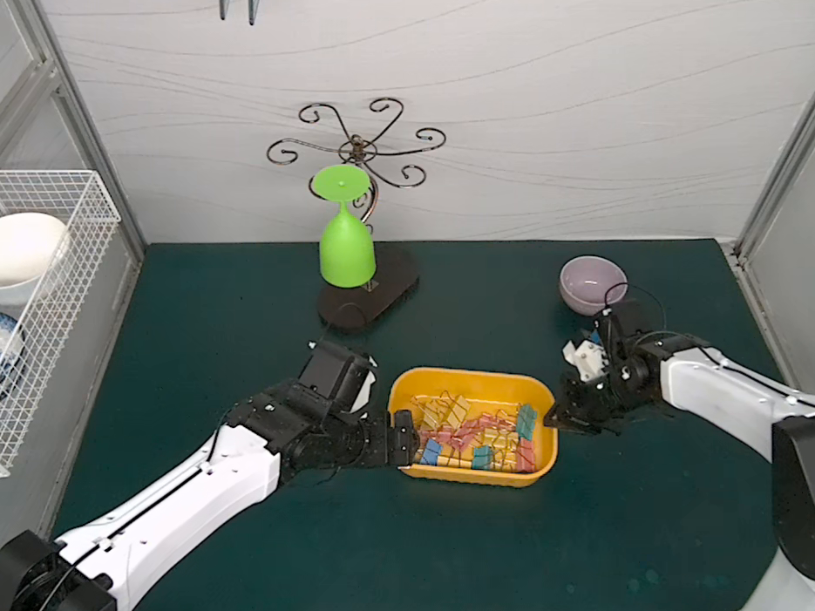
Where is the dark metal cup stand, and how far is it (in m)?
(397, 275), 1.183 m
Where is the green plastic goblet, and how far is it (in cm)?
(348, 244), 91.4 cm
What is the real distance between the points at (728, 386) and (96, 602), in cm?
55.1
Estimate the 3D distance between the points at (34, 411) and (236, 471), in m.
0.255
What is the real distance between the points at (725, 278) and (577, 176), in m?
0.349
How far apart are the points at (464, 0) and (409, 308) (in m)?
0.513
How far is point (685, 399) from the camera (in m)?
0.665
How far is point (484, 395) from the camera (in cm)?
100.4
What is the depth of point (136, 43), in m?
0.951
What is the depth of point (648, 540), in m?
0.886
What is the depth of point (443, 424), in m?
0.970
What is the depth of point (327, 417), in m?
0.640
